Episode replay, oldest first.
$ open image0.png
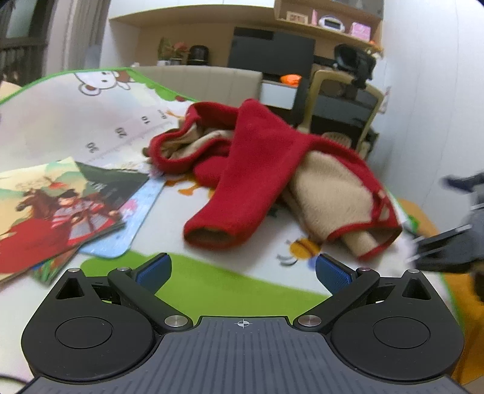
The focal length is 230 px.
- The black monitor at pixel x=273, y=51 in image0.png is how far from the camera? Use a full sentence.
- The distance between the lens and the black monitor at pixel x=273, y=51 in image0.png is 1.619 m.
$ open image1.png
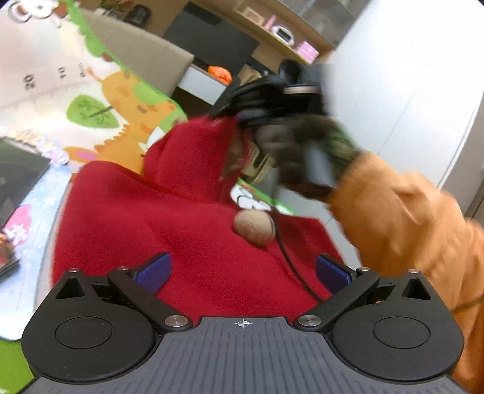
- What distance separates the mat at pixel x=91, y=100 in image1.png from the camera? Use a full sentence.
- The mat at pixel x=91, y=100 in image1.png lies at roughly 0.426 m from the camera.
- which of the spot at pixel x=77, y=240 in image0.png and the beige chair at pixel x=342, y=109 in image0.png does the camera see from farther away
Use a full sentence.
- Of the spot at pixel x=77, y=240 in image0.png and the beige chair at pixel x=342, y=109 in image0.png, the one with the larger depth is the beige chair at pixel x=342, y=109 in image0.png.
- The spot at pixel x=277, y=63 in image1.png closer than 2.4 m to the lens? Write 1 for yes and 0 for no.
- 1
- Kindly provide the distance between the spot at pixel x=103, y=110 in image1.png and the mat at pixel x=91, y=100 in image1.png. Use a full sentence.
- From the spot at pixel x=103, y=110 in image1.png to the mat at pixel x=91, y=100 in image1.png it is 0.043 m.
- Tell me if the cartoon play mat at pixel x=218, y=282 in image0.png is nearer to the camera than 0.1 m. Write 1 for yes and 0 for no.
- 0
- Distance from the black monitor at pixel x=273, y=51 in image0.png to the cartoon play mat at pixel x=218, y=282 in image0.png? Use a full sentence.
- In the real scene, the cartoon play mat at pixel x=218, y=282 in image0.png and the black monitor at pixel x=273, y=51 in image0.png are separated by 1.953 m, point to point.
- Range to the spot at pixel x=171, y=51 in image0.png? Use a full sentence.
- The camera sees the spot at pixel x=171, y=51 in image0.png at a depth of 1.530 m.
